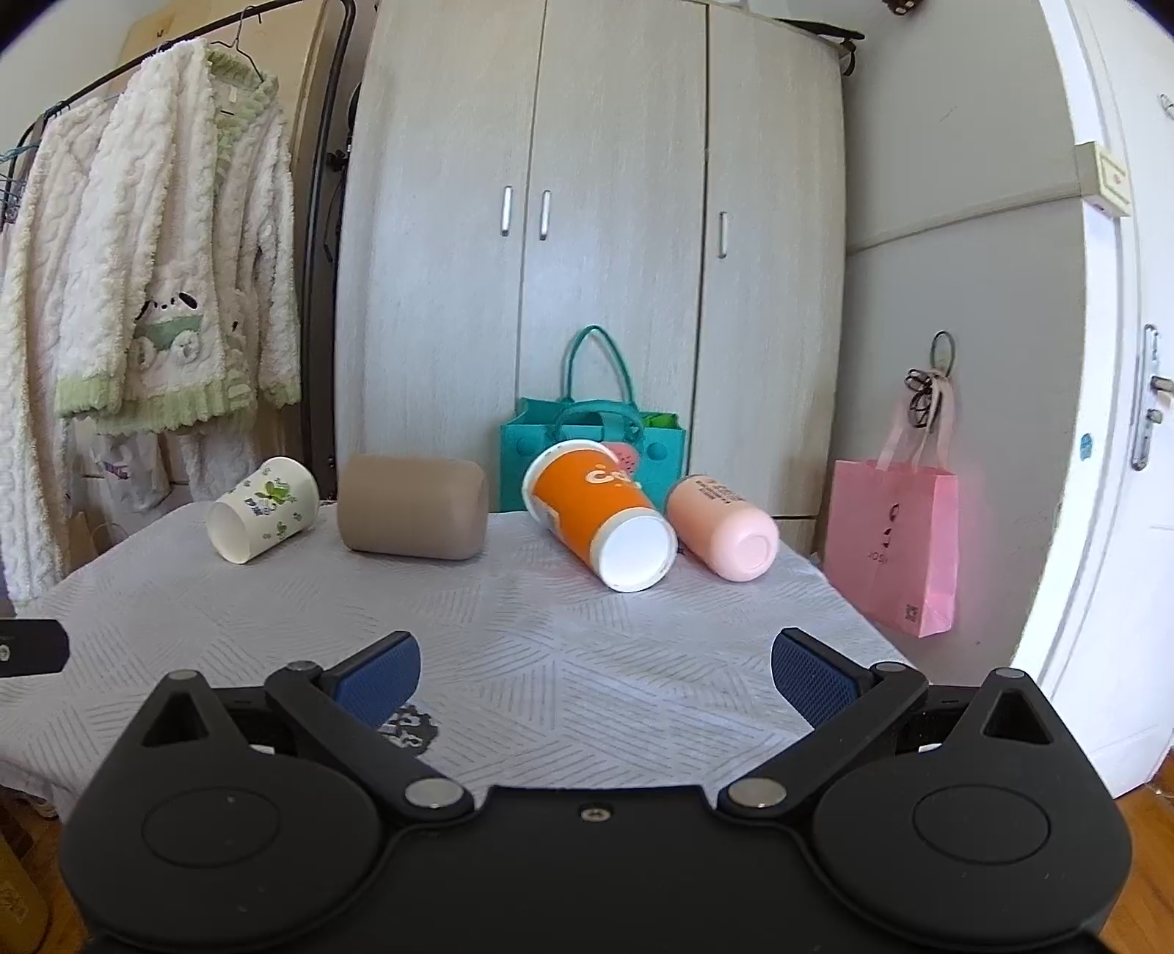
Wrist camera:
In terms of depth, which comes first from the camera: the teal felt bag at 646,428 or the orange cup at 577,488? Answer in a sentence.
Out of the teal felt bag at 646,428 and the orange cup at 577,488, closest to the camera is the orange cup.
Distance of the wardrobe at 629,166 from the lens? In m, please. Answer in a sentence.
Seen from the camera, the wardrobe at 629,166 lies at a depth of 0.899 m.
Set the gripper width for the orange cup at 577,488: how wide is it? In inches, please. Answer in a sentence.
The estimated width of the orange cup at 577,488 is 2.7 in.
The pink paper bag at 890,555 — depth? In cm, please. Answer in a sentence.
Along the camera's viewing axis, the pink paper bag at 890,555 is 82.2 cm out.
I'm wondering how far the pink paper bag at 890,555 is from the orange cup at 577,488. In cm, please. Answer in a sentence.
The orange cup at 577,488 and the pink paper bag at 890,555 are 67.0 cm apart.
